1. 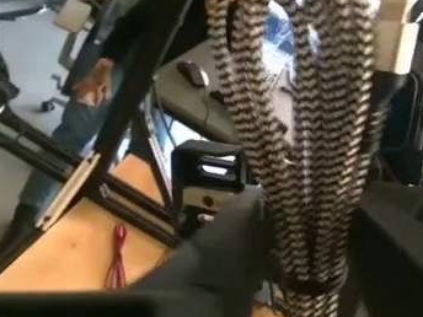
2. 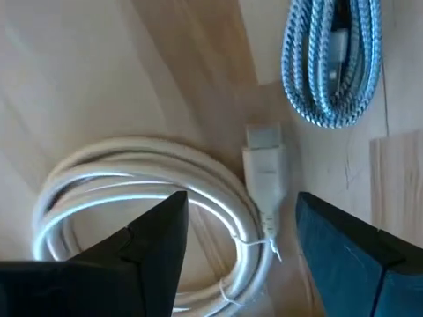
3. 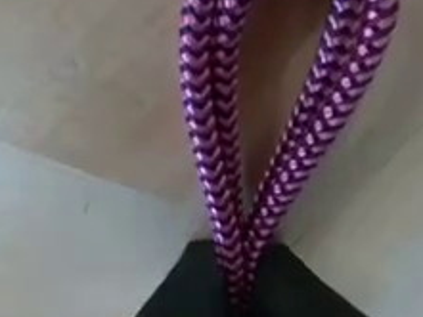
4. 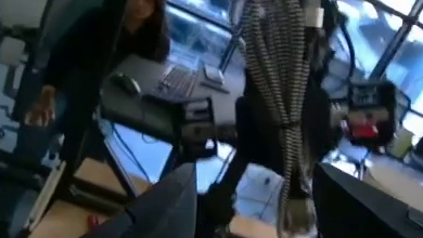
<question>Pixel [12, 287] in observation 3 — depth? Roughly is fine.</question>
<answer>95 mm</answer>
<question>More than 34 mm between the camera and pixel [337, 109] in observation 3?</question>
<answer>yep</answer>
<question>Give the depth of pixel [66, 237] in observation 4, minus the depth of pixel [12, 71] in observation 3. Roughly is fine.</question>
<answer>690 mm</answer>
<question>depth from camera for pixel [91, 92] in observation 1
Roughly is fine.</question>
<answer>1657 mm</answer>
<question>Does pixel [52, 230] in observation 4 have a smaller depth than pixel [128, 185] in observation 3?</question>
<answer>nope</answer>
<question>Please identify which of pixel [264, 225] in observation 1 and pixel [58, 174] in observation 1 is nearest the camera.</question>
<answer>pixel [264, 225] in observation 1</answer>
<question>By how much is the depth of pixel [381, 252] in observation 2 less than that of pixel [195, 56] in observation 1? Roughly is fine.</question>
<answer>1312 mm</answer>
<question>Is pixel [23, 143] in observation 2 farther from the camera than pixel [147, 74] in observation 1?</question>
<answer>nope</answer>
